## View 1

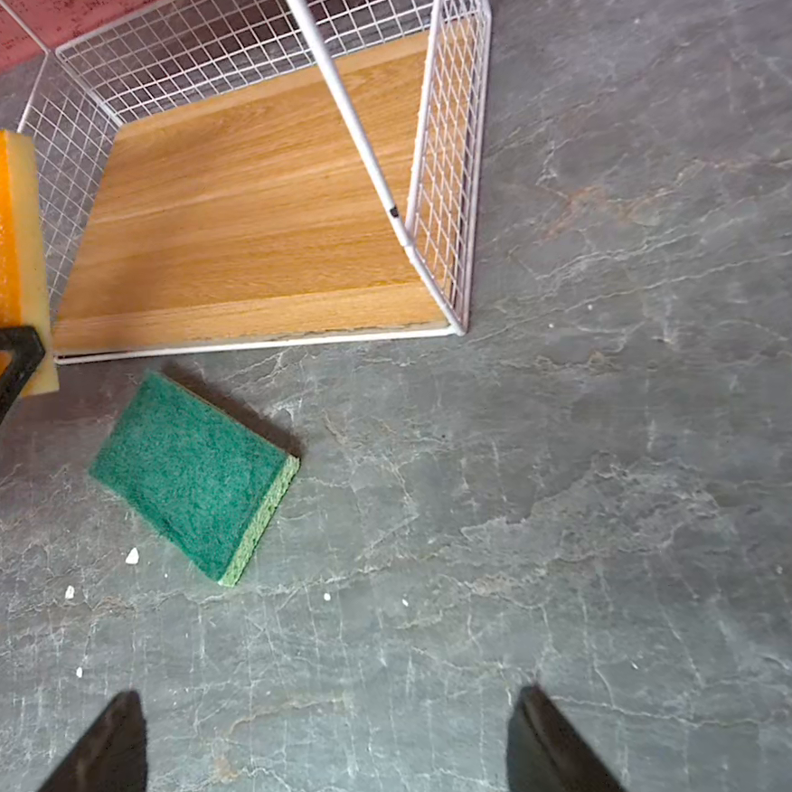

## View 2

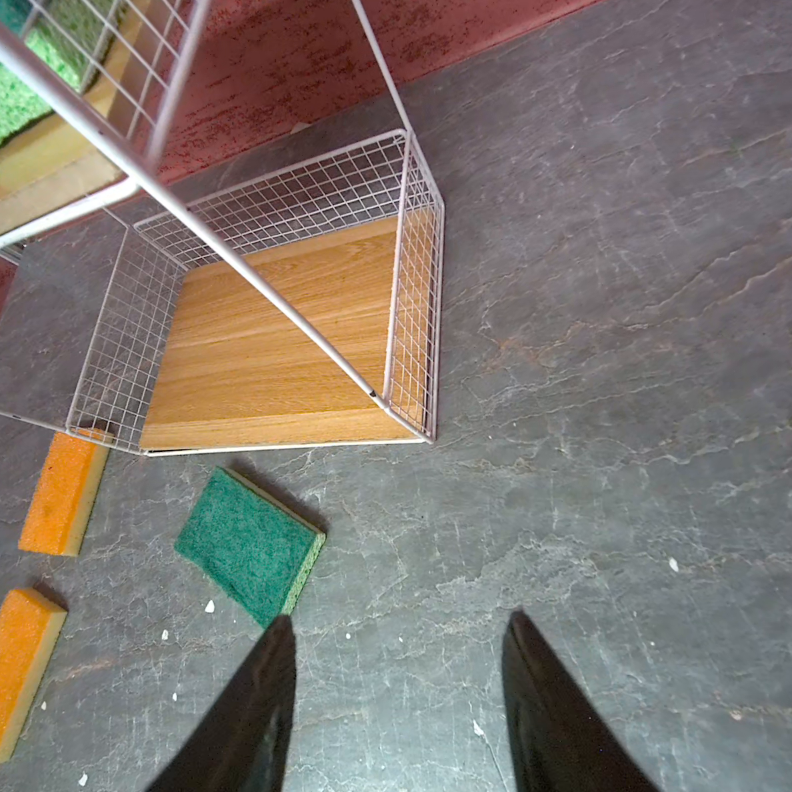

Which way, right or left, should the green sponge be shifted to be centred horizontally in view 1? Right
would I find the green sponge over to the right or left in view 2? Left
